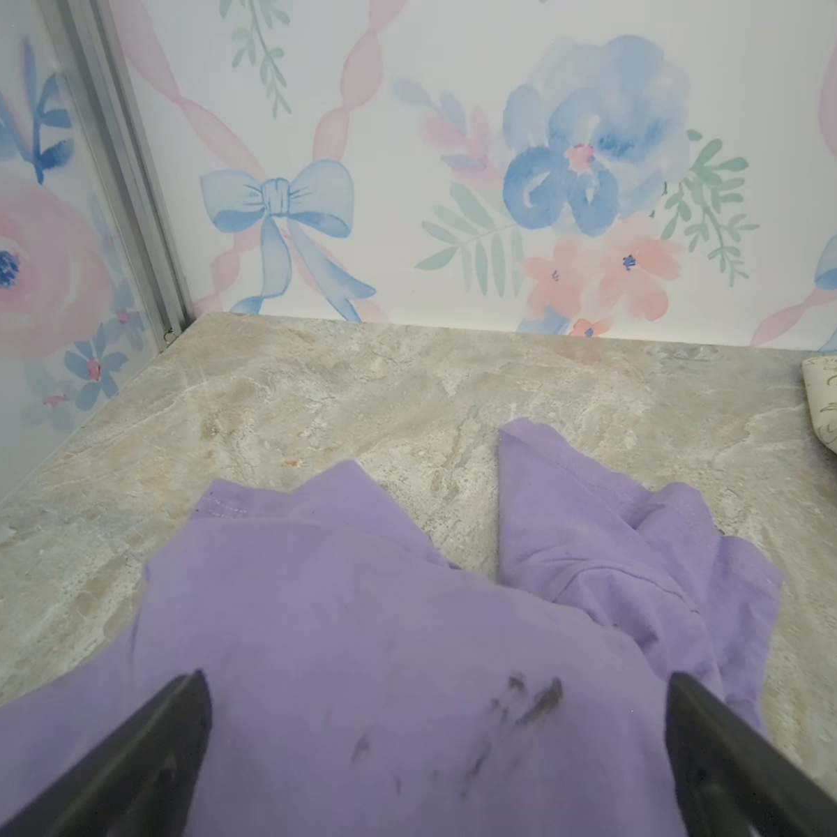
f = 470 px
I want to touch the lavender cloth at (427, 702). How should I move, in my own frame? I need it in centimeters. left by 0.1, down by 1.8 and forward by 1.3
